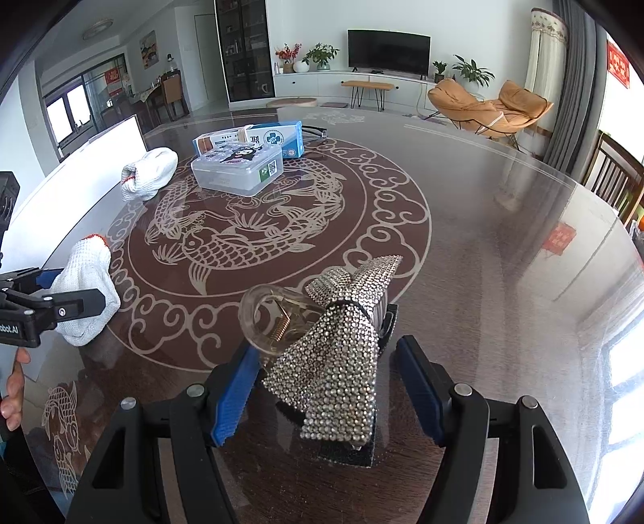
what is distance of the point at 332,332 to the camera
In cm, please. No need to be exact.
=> Roughly 10cm.
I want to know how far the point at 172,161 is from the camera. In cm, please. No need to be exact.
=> Roughly 25cm.
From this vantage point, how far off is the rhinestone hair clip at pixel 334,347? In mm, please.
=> Roughly 93mm.
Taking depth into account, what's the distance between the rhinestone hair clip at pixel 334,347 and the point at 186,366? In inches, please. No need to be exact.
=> Roughly 4in.
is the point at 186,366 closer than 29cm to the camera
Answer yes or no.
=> Yes.
